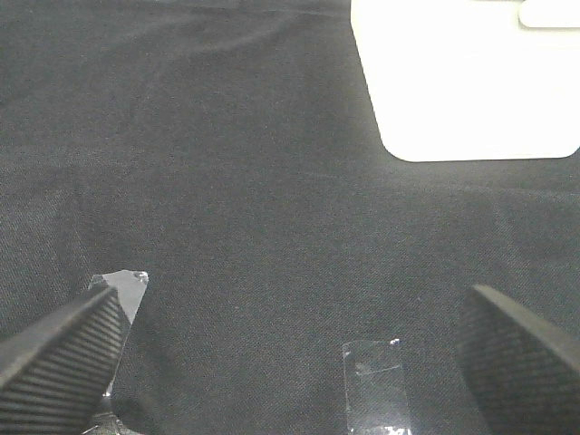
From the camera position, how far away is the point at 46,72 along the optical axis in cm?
49.1

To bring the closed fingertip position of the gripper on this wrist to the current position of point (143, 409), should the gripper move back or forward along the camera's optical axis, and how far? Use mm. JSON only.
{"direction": "forward", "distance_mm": 203}

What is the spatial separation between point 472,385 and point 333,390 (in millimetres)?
245

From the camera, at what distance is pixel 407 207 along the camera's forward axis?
0.450m

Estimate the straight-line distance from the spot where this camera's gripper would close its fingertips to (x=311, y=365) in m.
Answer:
0.248

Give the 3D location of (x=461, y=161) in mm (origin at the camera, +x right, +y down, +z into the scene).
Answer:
(186, -44, 494)

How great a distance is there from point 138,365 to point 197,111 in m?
0.265

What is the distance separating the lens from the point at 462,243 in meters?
0.427

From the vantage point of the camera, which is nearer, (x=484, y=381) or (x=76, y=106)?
(x=484, y=381)

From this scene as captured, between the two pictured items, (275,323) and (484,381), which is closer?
(484,381)

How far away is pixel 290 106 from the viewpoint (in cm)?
50.8

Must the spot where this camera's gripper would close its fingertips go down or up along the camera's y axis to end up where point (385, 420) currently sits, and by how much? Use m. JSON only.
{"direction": "down", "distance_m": 0.126}

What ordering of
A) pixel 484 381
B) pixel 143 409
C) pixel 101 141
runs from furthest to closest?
1. pixel 101 141
2. pixel 143 409
3. pixel 484 381

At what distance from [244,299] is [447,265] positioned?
0.607 feet

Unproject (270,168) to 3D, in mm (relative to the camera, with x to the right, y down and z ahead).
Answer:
(-20, -35, 464)

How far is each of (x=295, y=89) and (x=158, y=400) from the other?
0.349m

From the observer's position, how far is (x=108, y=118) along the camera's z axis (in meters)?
0.467

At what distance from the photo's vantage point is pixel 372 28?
474 millimetres

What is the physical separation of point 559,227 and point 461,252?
109mm

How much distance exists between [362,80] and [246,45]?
5.67 inches

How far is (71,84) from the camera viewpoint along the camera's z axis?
48.4 cm

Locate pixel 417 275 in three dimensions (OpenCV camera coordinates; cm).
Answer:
(11.3, 6.5, 40.3)

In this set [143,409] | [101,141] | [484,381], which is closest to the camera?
[484,381]

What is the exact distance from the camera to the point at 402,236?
16.87 inches

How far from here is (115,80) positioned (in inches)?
19.58

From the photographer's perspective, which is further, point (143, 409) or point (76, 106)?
point (76, 106)

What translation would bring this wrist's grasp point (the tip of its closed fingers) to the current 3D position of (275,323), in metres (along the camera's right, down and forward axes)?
(-0.013, 0.067, 0.248)
